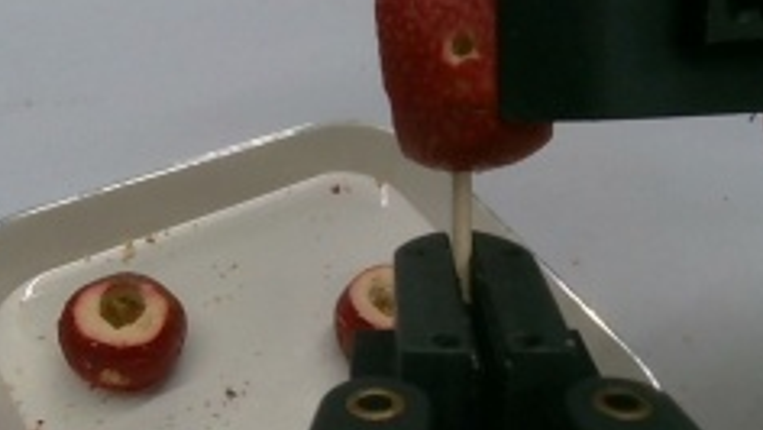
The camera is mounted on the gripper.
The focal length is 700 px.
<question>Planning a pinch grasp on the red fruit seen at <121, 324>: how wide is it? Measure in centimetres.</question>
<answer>approx. 2.9 centimetres</answer>
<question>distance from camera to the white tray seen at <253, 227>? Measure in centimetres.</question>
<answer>approx. 21.9 centimetres</answer>
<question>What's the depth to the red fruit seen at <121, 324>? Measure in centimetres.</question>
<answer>approx. 16.9 centimetres</answer>
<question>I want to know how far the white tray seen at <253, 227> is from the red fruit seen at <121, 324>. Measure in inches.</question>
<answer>approx. 2.4 inches</answer>
